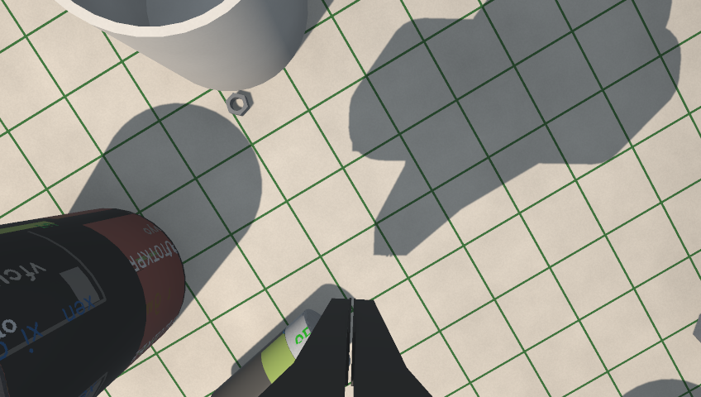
From the viewpoint of this photo, the can at (83, 299) is 120 millimeters away.
The point at (162, 396) appears at a camera distance of 199 millimeters.
Comparing how far the point at (519, 309) and the battery at (270, 360) are from the camera, the farther is the point at (519, 309).
The nut at (231, 104) has a depth from the camera of 185 millimeters.
The z-distance from the camera to the point at (528, 159) is 194 millimeters.
The Euclidean distance from the battery at (270, 360) to the can at (83, 299) measures 81 millimeters.
Along the camera's viewing axis, the point at (310, 127) is 190 millimeters out.
